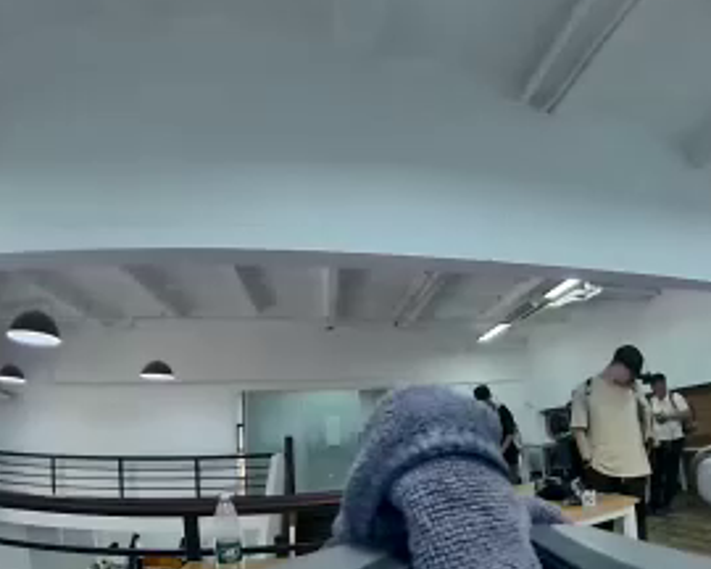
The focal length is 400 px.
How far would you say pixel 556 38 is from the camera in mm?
2061

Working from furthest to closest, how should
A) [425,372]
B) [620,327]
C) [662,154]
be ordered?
[425,372], [620,327], [662,154]

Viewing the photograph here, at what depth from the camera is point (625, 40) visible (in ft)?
6.564

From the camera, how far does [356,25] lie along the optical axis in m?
2.378

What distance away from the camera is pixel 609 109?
2520 mm

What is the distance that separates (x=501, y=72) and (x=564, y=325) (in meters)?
4.554

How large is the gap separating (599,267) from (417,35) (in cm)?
188.1

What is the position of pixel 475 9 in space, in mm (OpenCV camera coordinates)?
(621, -1703, 2144)

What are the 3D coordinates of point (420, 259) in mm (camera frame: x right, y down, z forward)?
(329, -134, 2068)

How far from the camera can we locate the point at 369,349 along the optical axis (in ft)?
22.007

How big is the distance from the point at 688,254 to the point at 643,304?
263.7cm

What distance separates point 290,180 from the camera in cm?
215.3

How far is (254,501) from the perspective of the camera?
1.621m

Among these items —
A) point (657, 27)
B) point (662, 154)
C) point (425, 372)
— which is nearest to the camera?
point (657, 27)

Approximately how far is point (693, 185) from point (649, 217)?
780 millimetres

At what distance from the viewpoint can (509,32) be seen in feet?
7.330

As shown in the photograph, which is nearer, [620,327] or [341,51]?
[341,51]

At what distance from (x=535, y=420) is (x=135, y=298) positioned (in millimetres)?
6223

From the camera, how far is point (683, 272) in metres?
2.173

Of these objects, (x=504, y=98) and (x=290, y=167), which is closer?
(x=290, y=167)

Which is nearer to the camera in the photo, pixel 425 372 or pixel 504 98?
pixel 504 98

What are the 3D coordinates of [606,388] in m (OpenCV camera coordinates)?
(1.651, 0.685, 2.224)

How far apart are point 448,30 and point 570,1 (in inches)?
30.19
